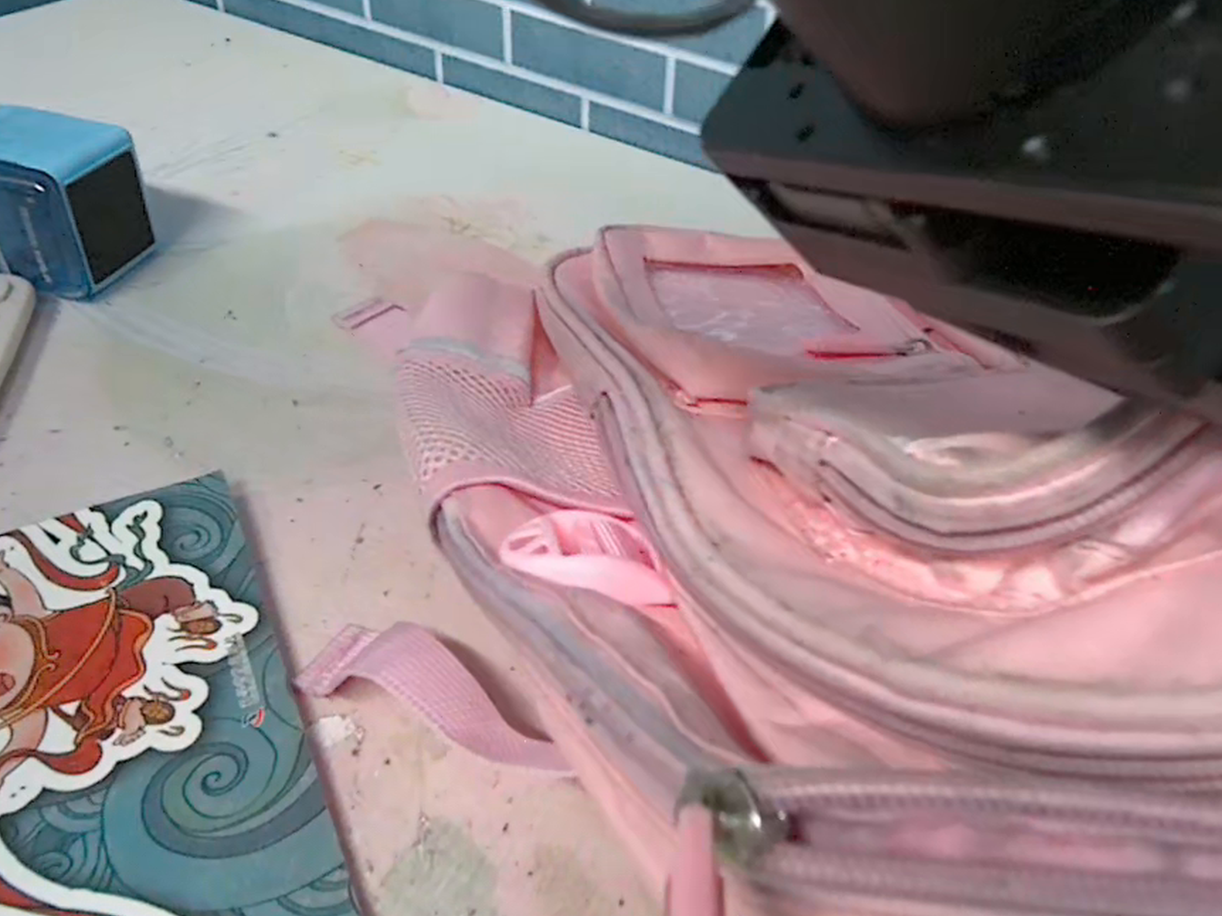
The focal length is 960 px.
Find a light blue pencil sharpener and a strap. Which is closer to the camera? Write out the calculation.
Light blue pencil sharpener: pixel (19, 193), depth ≈ 40.6 cm
Strap: pixel (406, 661), depth ≈ 30.4 cm
Depths: 30.4 < 40.6
Closer: strap
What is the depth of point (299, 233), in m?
0.499
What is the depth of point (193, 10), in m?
0.714
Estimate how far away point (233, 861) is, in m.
0.253
